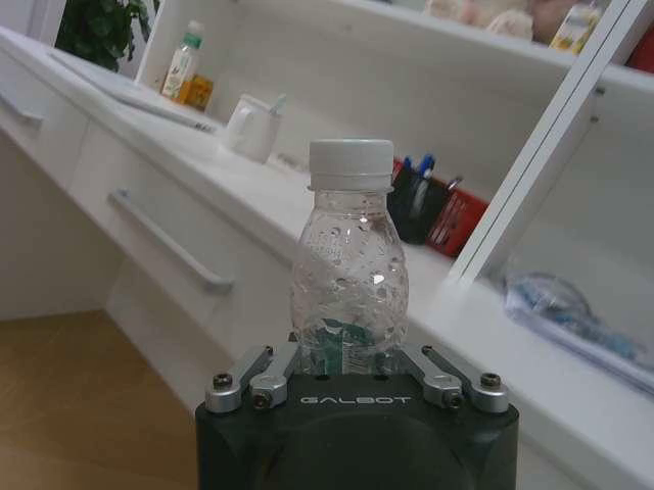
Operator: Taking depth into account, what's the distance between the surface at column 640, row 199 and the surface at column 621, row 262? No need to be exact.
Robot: 4 inches
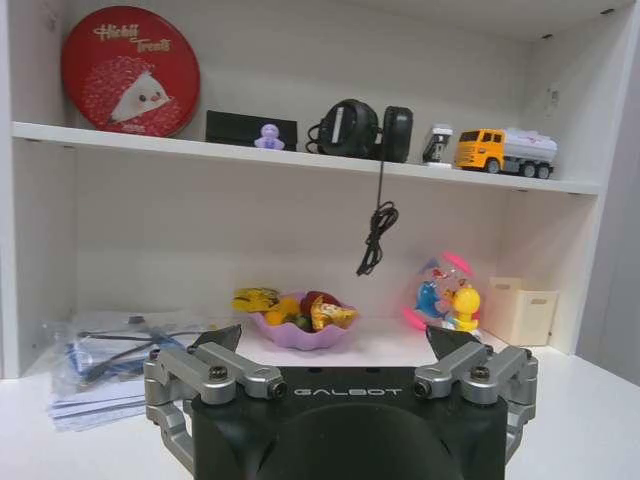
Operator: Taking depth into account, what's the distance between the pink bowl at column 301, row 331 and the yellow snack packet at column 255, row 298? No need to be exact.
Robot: 5 inches
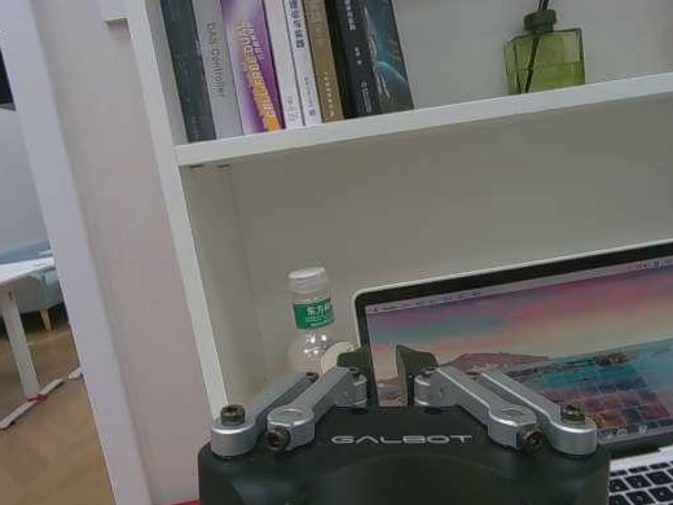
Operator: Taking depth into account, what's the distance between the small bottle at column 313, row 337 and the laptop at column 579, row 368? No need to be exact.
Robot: 10 inches
